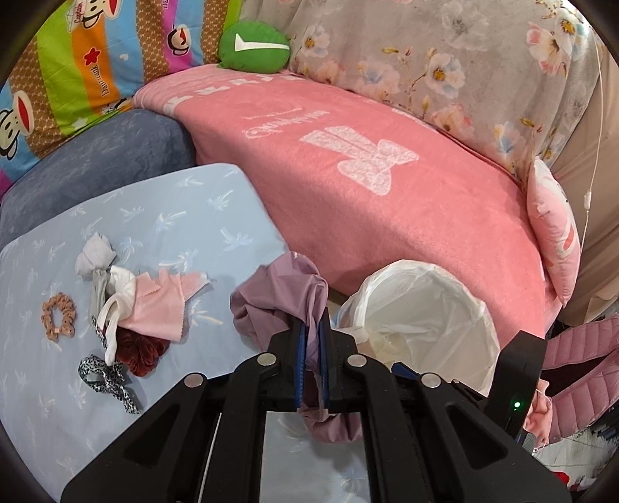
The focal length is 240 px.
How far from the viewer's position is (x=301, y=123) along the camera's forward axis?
51.5 centimetres

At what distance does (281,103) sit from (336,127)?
8.16 inches

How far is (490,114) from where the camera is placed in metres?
0.569

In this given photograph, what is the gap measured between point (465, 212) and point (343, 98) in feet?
1.883

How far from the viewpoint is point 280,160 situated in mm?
417

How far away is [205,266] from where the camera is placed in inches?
11.36

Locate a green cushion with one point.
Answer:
[253,47]

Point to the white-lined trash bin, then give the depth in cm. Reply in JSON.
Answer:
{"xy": [418, 310], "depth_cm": 41.2}

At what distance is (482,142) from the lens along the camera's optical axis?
2.190ft

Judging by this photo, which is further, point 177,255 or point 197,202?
point 197,202

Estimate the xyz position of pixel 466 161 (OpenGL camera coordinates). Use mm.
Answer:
(502, 305, -628)

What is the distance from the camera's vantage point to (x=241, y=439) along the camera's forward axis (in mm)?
43

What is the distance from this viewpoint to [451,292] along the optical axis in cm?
35.1

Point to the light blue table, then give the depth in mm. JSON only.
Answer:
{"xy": [163, 217], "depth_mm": 321}

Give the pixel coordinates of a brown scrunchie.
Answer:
(58, 315)

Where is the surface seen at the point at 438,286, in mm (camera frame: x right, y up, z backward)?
(207, -56, -360)

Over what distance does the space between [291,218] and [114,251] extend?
34.0 centimetres

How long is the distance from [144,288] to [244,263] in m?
0.136

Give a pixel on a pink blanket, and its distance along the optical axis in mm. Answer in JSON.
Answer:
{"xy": [387, 186], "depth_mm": 414}

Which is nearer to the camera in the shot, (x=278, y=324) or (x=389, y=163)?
(x=278, y=324)

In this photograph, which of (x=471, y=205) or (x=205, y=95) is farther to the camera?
(x=205, y=95)

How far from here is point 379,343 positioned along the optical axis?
453 mm

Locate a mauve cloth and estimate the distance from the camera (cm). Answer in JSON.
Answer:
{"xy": [279, 298], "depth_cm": 11.4}
